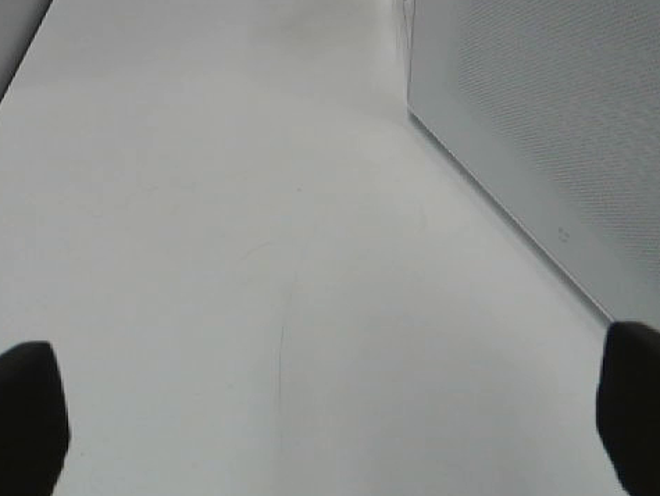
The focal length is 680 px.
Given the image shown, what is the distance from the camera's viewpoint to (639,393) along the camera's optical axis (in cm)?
10.9

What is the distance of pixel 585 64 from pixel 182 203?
29.1cm

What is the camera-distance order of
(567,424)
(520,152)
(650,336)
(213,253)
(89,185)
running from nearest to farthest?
(650,336) → (567,424) → (520,152) → (213,253) → (89,185)

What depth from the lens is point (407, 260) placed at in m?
0.460

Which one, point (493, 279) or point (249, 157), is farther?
point (249, 157)

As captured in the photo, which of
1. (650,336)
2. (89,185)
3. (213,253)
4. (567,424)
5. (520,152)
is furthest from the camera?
(89,185)

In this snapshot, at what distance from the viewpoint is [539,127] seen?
1.319ft

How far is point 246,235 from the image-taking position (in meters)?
0.481

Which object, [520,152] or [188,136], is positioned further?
[188,136]

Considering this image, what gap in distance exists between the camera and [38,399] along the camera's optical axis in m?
0.112

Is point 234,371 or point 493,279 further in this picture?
point 493,279

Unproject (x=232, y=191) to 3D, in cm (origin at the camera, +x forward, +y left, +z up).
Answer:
(51.0, 7.3, 4.3)

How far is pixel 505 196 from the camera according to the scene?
46.9 cm

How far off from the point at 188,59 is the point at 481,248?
1.080 ft

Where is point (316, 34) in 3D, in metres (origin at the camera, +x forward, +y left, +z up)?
(0.640, 0.013, 0.201)

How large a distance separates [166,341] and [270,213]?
0.397 feet

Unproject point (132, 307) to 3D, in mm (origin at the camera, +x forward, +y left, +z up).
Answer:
(445, 127, -38)

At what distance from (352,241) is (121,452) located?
0.645 ft

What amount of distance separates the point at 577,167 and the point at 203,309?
0.796 feet

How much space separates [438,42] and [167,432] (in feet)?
1.004

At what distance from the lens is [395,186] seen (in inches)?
19.93

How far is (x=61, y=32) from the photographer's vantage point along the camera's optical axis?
0.660 metres

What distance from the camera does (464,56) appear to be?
447 mm
